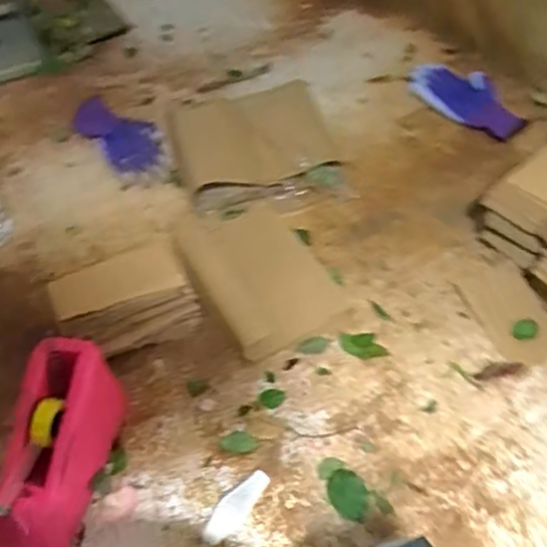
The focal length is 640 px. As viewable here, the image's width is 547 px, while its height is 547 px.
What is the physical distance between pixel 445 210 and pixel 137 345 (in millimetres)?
464

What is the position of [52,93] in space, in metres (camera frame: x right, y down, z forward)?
(-0.358, -0.291, 1.075)

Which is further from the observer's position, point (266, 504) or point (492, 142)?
point (492, 142)

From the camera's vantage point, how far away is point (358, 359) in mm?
738

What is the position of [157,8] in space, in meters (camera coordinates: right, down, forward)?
(-0.227, -0.518, 1.295)

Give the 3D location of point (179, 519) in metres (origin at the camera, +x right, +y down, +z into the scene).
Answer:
(-0.093, 0.242, 0.621)

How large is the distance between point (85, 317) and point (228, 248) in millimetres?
271

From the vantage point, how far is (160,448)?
2.207ft

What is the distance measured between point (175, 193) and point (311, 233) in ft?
0.67

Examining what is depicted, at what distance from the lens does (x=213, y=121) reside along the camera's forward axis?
1047mm

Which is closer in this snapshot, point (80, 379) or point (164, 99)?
point (80, 379)

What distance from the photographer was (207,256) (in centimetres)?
91.2

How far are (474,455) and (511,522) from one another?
7.5 cm

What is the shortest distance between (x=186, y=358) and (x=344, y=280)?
232 mm

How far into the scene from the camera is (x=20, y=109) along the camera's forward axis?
1.08m

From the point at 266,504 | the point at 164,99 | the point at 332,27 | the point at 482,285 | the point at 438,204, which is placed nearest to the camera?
the point at 266,504

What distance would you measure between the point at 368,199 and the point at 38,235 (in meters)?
0.45

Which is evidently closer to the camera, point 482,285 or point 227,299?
point 482,285

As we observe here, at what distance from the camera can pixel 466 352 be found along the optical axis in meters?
0.74

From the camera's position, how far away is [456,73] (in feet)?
3.55

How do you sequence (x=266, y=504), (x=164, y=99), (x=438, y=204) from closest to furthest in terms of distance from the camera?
1. (x=266, y=504)
2. (x=438, y=204)
3. (x=164, y=99)

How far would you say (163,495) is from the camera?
0.64 m

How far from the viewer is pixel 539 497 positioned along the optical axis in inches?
24.58
